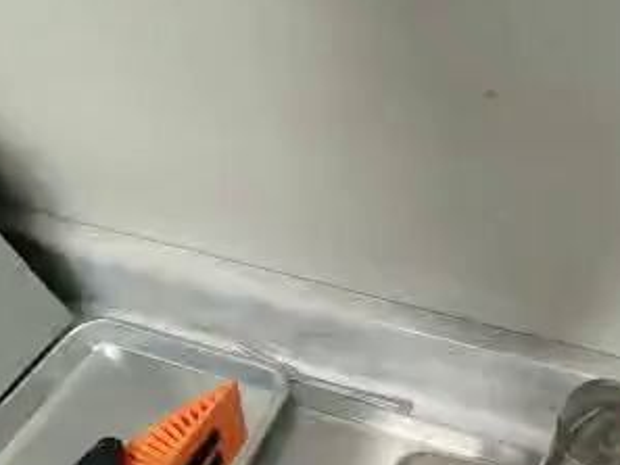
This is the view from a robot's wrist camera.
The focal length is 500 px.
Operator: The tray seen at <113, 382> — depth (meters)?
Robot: 0.54 meters
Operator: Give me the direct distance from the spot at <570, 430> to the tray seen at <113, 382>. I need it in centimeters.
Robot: 44 centimeters
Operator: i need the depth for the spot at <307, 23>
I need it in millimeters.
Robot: 286 millimeters
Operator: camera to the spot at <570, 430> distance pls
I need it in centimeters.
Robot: 24 centimeters
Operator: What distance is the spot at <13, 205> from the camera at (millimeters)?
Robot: 588 millimeters
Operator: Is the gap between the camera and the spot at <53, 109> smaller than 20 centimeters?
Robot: no
